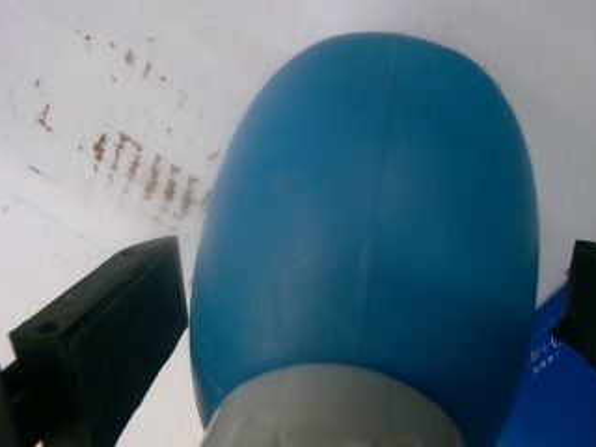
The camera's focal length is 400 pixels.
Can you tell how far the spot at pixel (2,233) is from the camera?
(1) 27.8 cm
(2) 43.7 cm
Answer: (1)
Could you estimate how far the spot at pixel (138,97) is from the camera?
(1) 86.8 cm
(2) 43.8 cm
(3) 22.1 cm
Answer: (3)
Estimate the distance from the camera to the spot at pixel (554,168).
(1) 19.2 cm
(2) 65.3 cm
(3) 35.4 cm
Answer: (1)
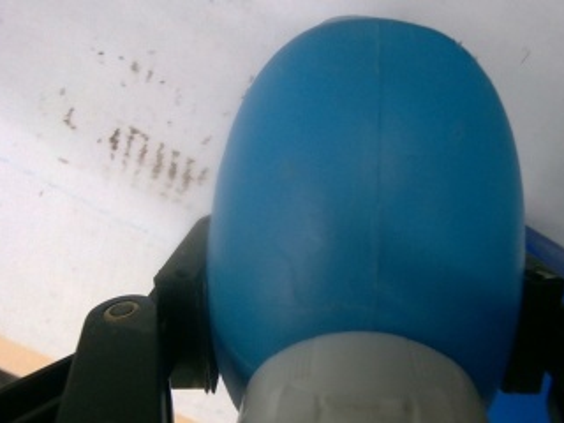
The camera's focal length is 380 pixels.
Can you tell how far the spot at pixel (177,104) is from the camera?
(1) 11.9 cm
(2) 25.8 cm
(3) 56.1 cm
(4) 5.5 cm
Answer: (2)
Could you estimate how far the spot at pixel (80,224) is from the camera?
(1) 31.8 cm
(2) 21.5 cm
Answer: (1)
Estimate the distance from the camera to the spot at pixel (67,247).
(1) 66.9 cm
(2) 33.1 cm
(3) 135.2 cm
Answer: (2)
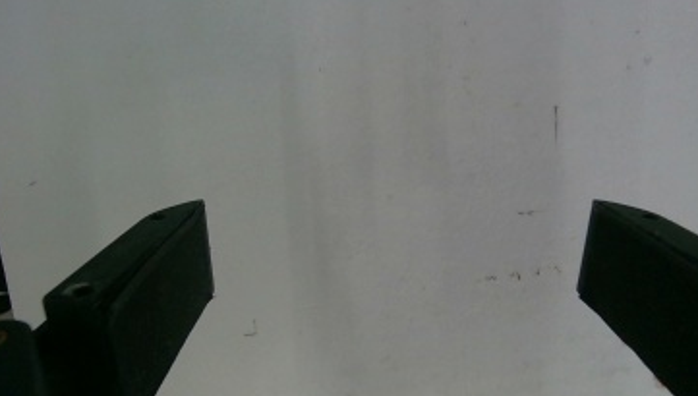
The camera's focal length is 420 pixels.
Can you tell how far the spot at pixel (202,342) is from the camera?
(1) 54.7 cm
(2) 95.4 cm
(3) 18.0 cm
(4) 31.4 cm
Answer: (3)
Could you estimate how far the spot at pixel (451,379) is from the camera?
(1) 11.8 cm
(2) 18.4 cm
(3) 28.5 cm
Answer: (2)
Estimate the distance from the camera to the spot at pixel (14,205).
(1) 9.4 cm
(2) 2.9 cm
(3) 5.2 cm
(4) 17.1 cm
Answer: (4)
